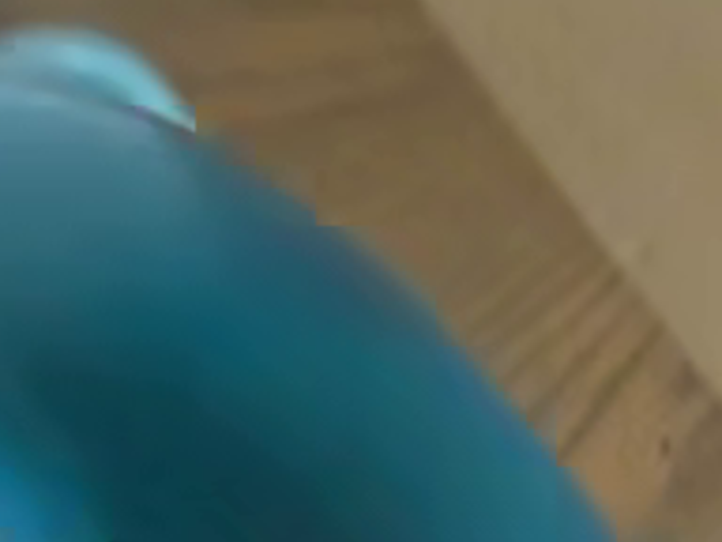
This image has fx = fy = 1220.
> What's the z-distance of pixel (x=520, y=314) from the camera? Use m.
0.457 m
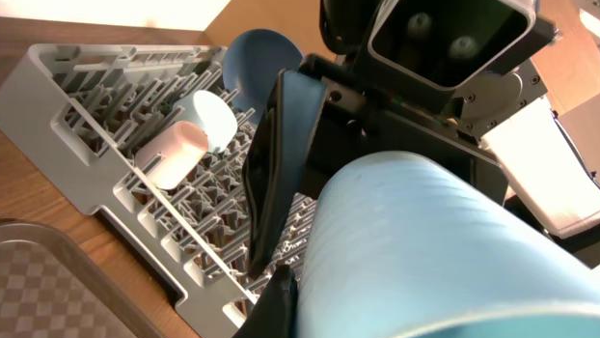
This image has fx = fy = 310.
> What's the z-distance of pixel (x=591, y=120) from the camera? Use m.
1.669 m
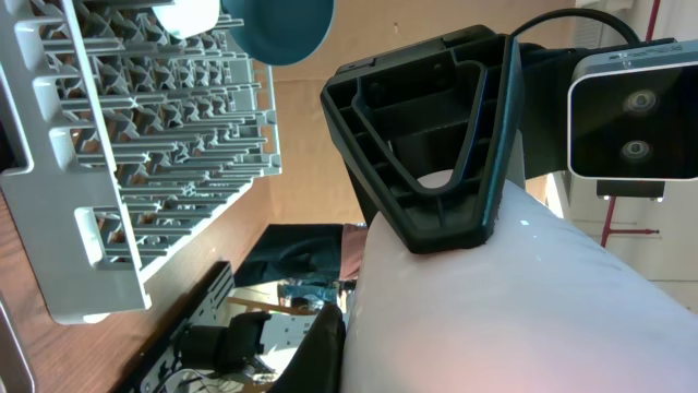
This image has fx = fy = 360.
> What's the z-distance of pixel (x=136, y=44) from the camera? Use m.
0.438 m
